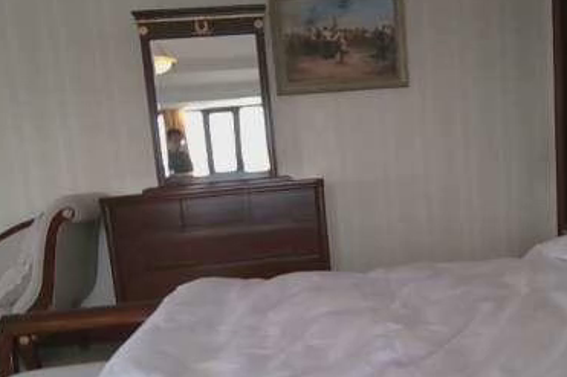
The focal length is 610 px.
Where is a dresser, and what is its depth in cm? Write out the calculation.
Pixel: (174, 237)
Edges: (110, 251), (324, 216)
Apparent size = sqrt((324 - 110)^2 + (251 - 216)^2) = 217 px
Real size: about 113.8 cm
Depth = focal length * real size / apparent size = 610 * 113.8 / 217 = 319.9 cm
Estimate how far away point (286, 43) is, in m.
3.561
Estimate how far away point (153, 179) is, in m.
3.577
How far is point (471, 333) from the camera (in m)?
1.055
